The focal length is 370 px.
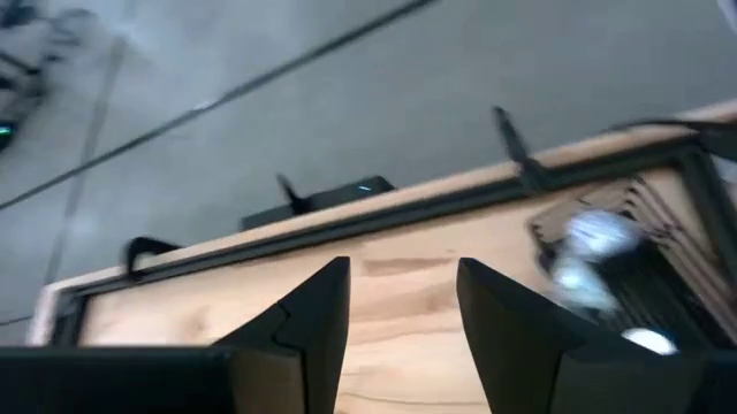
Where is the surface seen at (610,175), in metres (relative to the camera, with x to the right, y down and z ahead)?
(0.210, -0.028, 0.322)

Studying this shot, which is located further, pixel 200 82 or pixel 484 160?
pixel 200 82

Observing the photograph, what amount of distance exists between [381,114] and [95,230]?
6.850ft

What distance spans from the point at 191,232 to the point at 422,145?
127.5 centimetres

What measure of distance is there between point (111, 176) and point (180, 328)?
2560 mm

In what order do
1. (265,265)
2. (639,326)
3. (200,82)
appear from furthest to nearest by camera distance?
(200,82), (265,265), (639,326)

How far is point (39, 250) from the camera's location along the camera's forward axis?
2.706 meters

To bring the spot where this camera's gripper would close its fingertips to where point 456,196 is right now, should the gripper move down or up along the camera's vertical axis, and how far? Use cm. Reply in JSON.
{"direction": "up", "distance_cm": 3.1}

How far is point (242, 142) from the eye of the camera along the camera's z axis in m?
1.983

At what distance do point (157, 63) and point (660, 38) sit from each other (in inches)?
119.48

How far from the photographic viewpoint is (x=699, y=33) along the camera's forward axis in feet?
3.642

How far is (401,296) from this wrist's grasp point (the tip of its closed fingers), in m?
0.287

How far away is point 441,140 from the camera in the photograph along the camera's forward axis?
4.622 ft

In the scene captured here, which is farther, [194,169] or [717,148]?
[194,169]

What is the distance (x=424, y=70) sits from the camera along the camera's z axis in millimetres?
1567

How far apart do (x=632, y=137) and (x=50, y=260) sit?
10.988 ft

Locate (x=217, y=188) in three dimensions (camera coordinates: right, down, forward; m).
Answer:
(-0.792, -0.105, 1.956)

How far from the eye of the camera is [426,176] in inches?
54.53

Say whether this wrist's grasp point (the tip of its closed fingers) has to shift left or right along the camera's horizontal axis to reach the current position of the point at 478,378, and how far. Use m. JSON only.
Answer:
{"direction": "right", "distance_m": 0.086}

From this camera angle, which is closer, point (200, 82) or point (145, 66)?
point (200, 82)

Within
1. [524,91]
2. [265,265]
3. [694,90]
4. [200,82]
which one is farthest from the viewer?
[200,82]

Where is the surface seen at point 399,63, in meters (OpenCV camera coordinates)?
(0.135, -0.636, 1.647)

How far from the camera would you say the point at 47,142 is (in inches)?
130.68

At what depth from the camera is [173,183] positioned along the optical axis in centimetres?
216.4

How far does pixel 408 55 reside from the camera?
163.7 centimetres

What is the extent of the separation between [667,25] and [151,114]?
9.220 ft

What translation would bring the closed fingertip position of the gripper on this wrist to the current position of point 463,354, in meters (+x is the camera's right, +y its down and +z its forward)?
(0.076, 0.115, 0.230)
